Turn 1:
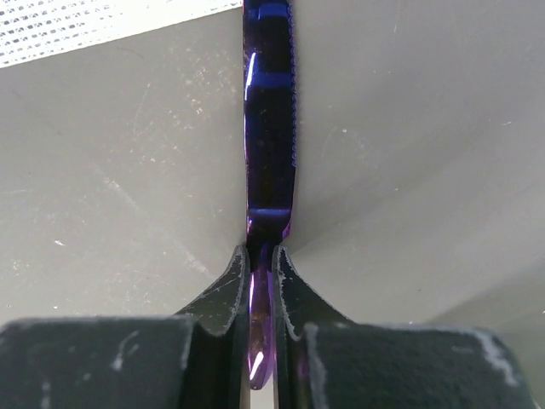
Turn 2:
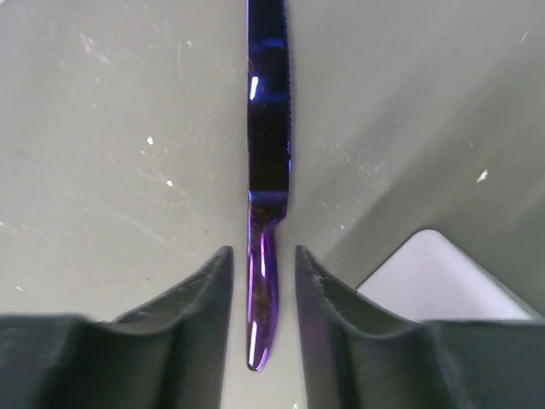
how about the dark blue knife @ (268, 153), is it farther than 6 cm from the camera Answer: yes
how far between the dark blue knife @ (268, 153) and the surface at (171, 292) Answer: about 8.0 cm
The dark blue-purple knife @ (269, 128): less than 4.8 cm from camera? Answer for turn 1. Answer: no
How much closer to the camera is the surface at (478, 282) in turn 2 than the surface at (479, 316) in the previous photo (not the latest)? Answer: 4.5 cm
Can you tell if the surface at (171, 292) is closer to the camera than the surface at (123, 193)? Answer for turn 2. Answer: yes
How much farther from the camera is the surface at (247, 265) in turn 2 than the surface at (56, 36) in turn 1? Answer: 6.6 cm
